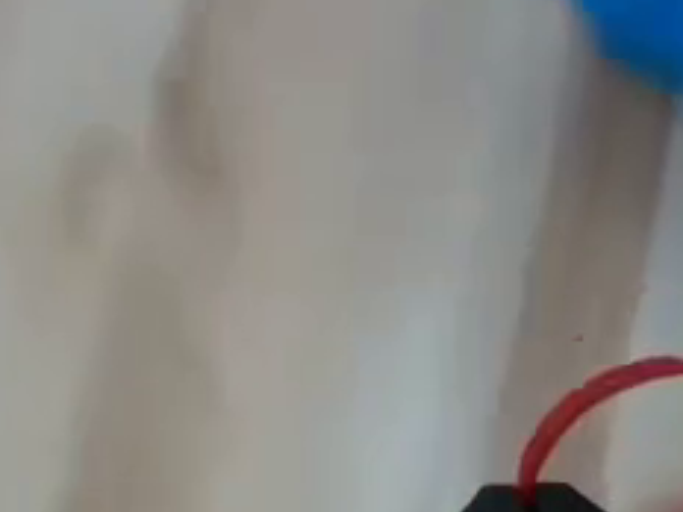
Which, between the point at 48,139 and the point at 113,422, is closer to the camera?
the point at 113,422

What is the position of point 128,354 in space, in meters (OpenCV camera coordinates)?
(-0.054, 0.026, 0.251)

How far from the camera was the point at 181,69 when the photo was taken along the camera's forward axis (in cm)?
27.0

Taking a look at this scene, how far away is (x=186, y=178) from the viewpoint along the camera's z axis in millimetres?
260

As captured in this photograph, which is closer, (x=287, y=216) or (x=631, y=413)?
(x=631, y=413)

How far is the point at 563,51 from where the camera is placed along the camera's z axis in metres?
0.239

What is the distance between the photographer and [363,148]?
0.247 m

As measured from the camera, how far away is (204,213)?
10.06 inches

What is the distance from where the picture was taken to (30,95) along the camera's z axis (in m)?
0.281

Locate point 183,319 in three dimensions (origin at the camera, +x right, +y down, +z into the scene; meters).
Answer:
(-0.040, 0.017, 0.249)

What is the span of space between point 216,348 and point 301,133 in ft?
0.195

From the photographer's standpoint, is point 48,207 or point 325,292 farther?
point 48,207

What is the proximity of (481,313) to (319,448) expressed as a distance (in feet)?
0.167

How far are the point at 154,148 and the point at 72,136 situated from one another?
0.025 metres

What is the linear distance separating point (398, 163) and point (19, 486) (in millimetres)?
127

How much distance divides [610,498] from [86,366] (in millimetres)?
137

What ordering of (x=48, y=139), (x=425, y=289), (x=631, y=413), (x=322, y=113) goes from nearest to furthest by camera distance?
(x=631, y=413) → (x=425, y=289) → (x=322, y=113) → (x=48, y=139)

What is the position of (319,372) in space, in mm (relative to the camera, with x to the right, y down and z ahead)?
(-5, 29, 234)

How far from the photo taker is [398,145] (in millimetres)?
245

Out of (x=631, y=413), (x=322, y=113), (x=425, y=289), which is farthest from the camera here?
(x=322, y=113)

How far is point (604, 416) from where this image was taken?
0.211 m

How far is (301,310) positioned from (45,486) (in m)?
0.080

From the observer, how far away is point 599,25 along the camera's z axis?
0.774 ft
